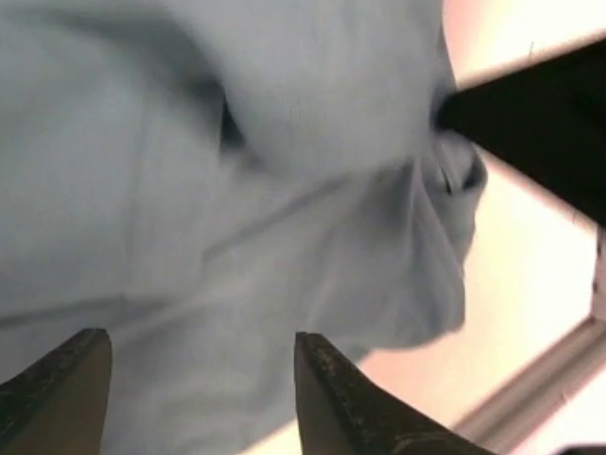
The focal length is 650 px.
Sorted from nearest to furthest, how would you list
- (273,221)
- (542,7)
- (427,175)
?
(273,221)
(427,175)
(542,7)

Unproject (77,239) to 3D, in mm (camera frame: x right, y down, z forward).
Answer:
(-63, 3, 178)

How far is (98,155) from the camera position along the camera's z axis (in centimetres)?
17.9

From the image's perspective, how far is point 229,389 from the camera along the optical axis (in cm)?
22.9

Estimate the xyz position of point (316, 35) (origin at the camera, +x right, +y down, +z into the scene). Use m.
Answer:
(0.003, -0.049, 0.173)

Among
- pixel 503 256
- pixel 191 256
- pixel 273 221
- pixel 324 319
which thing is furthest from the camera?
pixel 503 256

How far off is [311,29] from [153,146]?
5.6 cm

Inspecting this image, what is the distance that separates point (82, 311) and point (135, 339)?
0.070 ft

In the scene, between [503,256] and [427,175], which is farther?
[503,256]

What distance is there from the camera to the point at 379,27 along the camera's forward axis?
182mm

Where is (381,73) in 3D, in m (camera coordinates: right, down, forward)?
(0.021, -0.041, 0.184)

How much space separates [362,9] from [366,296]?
0.395 feet

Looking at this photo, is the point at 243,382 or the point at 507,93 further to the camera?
the point at 243,382

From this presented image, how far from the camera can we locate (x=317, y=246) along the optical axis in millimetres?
243

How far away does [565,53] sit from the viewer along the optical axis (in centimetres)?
17.3

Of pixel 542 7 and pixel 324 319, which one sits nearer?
pixel 324 319

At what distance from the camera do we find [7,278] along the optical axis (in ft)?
0.537

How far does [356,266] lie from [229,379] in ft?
0.221

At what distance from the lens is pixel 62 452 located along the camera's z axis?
102mm

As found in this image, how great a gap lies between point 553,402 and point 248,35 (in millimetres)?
375

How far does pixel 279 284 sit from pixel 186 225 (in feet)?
0.154

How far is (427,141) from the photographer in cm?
19.8

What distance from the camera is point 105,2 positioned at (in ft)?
0.538
